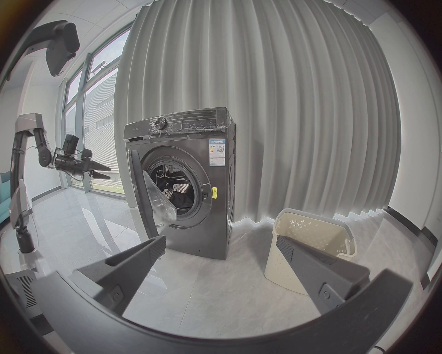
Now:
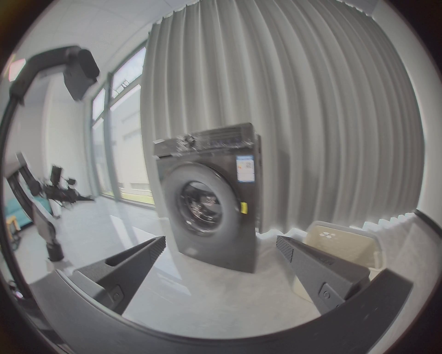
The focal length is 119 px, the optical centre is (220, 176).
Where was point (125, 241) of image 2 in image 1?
[96, 233]
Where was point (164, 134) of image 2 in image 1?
[138, 118]
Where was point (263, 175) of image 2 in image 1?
[236, 163]
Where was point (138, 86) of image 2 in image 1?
[116, 68]
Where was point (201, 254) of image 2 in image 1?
[172, 242]
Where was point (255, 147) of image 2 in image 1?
[229, 132]
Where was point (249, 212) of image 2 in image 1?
[220, 197]
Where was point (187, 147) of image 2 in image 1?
[159, 129]
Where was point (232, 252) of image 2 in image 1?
[204, 239]
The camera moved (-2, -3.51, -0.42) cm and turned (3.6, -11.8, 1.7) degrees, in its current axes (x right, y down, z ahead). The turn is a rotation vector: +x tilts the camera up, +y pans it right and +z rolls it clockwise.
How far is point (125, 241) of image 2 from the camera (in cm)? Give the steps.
Match in image 1: (96, 233)
Lens distortion: too large to triangulate
Estimated depth ≈ 92.7 cm
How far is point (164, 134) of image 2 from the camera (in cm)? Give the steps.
Match in image 1: (138, 118)
Lens distortion: too large to triangulate
Estimated depth ≈ 110.3 cm
